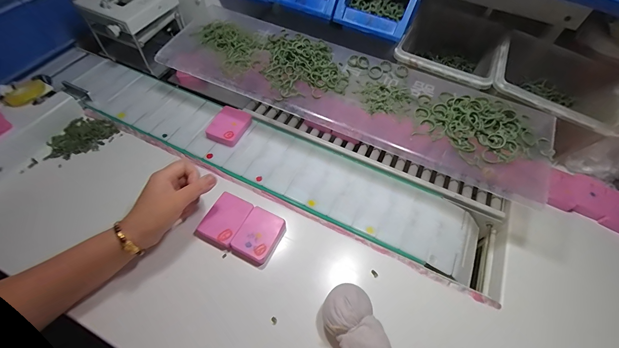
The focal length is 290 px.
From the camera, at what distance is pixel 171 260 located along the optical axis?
1.334ft

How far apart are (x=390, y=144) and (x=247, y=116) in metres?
0.266

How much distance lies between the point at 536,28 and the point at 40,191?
0.928 metres

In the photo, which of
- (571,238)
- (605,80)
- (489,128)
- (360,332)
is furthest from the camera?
(605,80)

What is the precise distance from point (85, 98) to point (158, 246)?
0.335m

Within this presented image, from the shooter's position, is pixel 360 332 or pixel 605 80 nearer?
pixel 360 332

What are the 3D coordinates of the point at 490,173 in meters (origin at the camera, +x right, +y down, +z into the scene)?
(0.242, 0.000, 0.394)

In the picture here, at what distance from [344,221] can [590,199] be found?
410 mm

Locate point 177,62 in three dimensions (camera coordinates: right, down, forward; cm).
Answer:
(-22.3, -18.9, 49.9)

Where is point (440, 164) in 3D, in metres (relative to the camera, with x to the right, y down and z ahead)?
(0.180, -0.013, 0.403)

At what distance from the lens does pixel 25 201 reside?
46.9 centimetres

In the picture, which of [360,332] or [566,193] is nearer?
[360,332]

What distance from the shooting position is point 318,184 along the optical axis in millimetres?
469

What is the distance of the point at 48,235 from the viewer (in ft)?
1.611

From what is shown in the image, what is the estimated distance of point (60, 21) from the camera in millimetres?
592

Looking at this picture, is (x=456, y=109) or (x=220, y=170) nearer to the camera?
(x=456, y=109)

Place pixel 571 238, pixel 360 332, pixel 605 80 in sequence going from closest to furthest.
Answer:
pixel 360 332
pixel 571 238
pixel 605 80

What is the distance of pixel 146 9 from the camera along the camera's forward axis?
540 mm

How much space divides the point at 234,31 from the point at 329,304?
0.448 meters

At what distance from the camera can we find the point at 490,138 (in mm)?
405

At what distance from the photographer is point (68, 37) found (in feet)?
2.082

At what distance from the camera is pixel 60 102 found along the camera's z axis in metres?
0.503

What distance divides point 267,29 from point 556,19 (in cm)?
51.0
